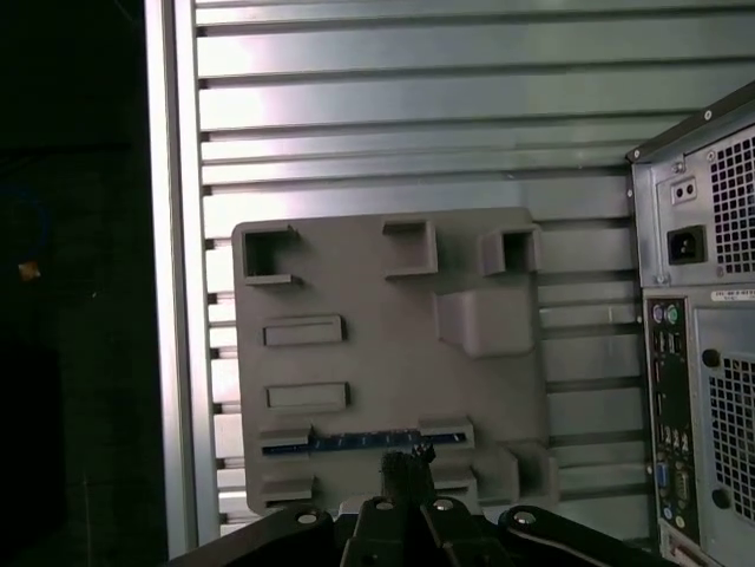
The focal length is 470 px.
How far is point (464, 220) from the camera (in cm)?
33.9
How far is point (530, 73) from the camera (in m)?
0.35
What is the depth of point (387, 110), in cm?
34.6
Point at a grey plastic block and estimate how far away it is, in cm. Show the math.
Pixel: (486, 321)
Opposite edges: (481, 289), (486, 356)
Size in pixels = sqrt((486 - 481)**2 + (356 - 289)**2) = 67 px
Physical size ~ 2.8 cm
Distance from the camera = focal length * physical size / size in pixels = 470 * 2.8 / 67 = 19.6 cm
